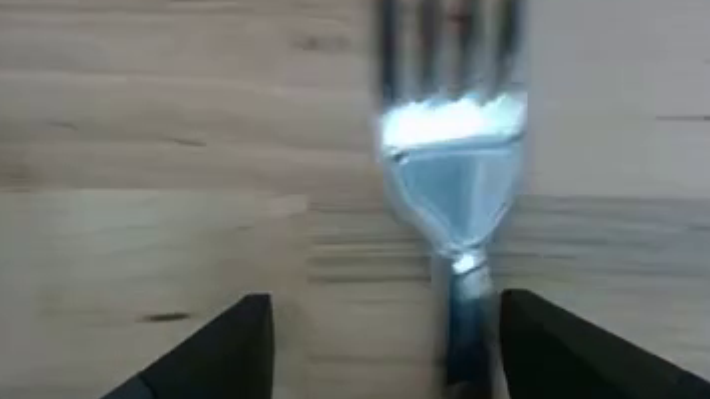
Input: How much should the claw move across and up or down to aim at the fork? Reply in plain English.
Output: Shift 0.011 meters right and 0.035 meters up.
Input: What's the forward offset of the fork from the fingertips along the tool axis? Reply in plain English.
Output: About 0.010 meters, forward only.
